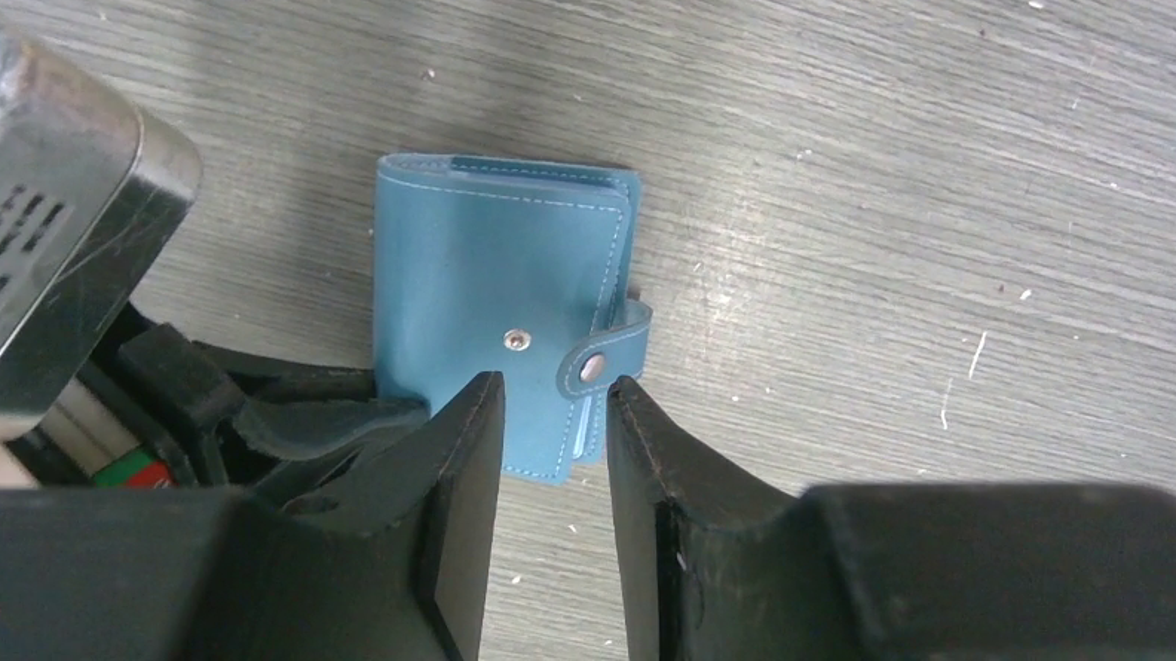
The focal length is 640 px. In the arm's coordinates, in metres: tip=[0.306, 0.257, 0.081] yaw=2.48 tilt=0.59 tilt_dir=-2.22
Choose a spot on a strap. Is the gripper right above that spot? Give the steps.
Strap: pixel (596, 369)
Spot straight below the gripper: (554, 325)
Error right in the image ≈ 0.013 m
Error up in the image ≈ -0.012 m
Image right, in the arm's axes = (cos(yaw), sin(yaw)) = (cos(2.48), sin(2.48)) = (-0.789, 0.614)
Image up, in the arm's axes = (-sin(yaw), cos(yaw)) = (-0.614, -0.789)
Move = error right × image right + error up × image up = 0.013 × (-0.789, 0.614) + (-0.012) × (-0.614, -0.789) = (-0.003, 0.017) m
Target = tip + move = (0.306, 0.257) + (-0.003, 0.017) = (0.303, 0.274) m
Length of the move = √((-0.003)² + 0.017²) = 0.017 m
Lined up (within 0.02 m)? 0.017 < 0.02, so yes
